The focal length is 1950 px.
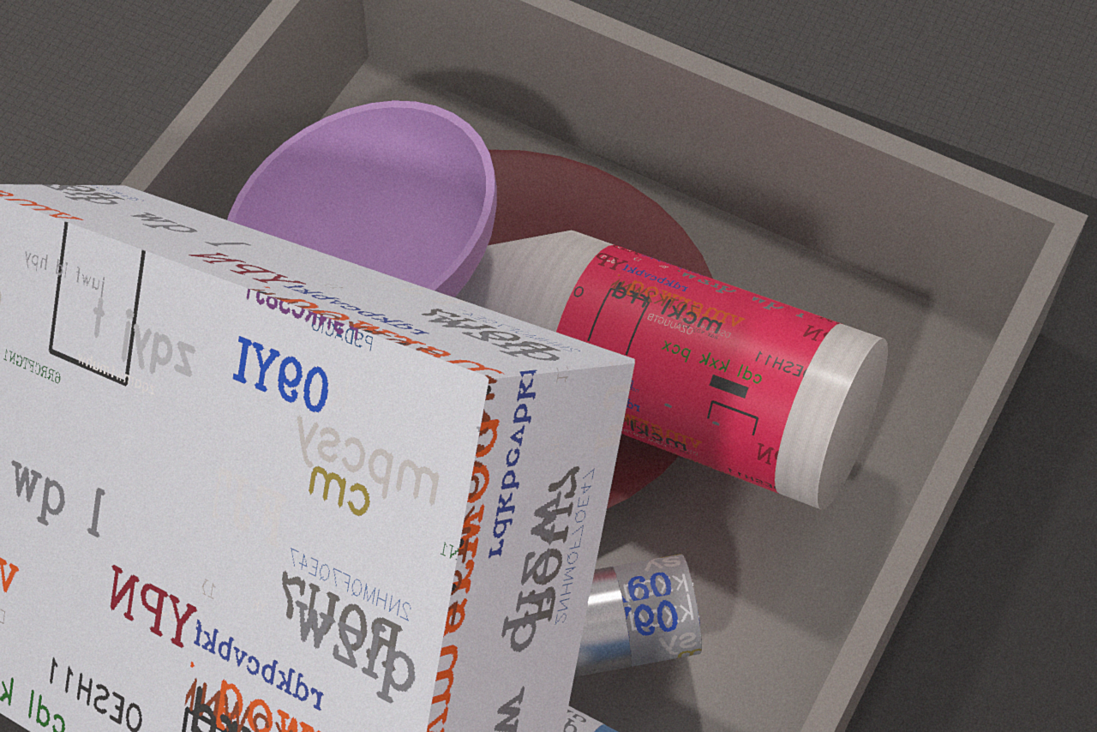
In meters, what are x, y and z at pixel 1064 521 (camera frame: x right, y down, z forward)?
(0.184, 0.056, 0.696)

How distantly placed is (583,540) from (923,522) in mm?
164

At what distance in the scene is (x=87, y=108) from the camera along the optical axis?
75.93 inches

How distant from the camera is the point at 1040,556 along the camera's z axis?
68.9 centimetres

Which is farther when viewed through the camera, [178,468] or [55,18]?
[55,18]

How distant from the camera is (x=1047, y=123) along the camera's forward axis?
1.930 m

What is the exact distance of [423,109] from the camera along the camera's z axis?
67.9cm

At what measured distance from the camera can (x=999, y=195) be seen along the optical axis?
2.226 feet

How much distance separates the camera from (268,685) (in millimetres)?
491

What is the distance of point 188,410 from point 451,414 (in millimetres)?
89

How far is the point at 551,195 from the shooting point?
748mm

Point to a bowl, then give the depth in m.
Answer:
(381, 193), 0.699 m

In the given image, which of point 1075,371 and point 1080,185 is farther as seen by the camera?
point 1080,185

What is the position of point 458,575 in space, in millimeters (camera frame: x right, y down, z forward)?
(-21, 49, 452)

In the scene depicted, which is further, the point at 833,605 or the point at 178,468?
the point at 833,605

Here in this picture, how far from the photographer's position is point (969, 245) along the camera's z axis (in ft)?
2.312

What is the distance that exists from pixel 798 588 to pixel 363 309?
0.824 feet

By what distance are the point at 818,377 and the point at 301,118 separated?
0.255m
